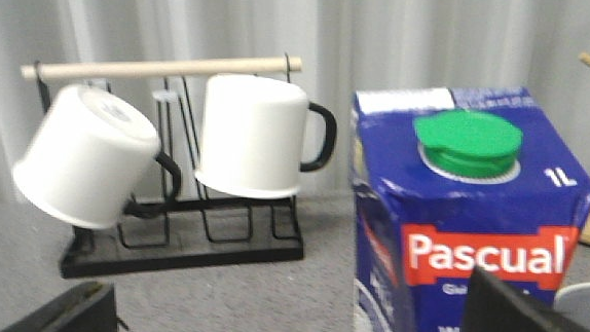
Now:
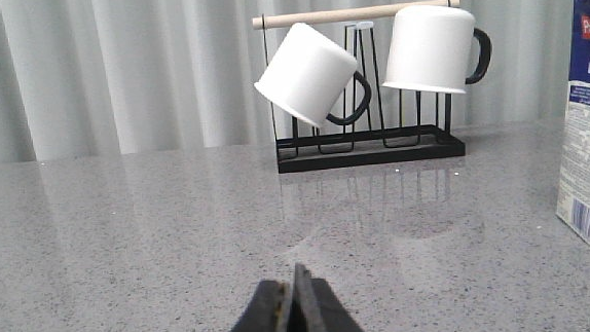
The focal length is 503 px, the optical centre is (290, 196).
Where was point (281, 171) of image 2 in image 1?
[66, 275]
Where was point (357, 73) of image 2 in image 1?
[161, 155]
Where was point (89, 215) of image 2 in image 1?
out of view
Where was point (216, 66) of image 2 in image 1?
[20, 105]
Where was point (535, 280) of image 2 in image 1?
out of view
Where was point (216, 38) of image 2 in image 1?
[17, 70]
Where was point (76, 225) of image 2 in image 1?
out of view
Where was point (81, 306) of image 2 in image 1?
out of view
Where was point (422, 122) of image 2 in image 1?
hidden
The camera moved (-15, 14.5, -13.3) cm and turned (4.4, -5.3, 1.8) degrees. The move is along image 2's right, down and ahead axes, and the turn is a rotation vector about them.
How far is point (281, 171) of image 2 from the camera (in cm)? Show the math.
Same point in image 1: (66, 275)
Lens distortion: small
With the camera's turn undone = (66, 275) rotated by (-4.4, 5.3, -1.8) degrees = (120, 318)
Shift in x = 120 - 281 = -161 px
Pixels from centre = 120 - 290 = -170 px
Depth = (focal length · move right - pixels from centre · move ahead) / shift = (503 · (-15) - (-170) · (-13.3)) / (-161) = (-7545 - 2261) / (-161) = -9806 / (-161) = 60.9 cm
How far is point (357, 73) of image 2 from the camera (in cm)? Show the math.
Same point in image 1: (161, 155)
Lens distortion: small
With the camera's turn undone = (161, 155) rotated by (-4.4, 5.3, -1.8) degrees = (209, 197)
Shift in x = 209 - 357 = -148 px
Pixels from centre = 209 - 290 = -81 px
Depth = (focal length · move right - pixels from centre · move ahead) / shift = (503 · (-15) - (-81) · (-13.3)) / (-148) = (-7545 - 1077.3) / (-148) = -8622.3 / (-148) = 58.3 cm
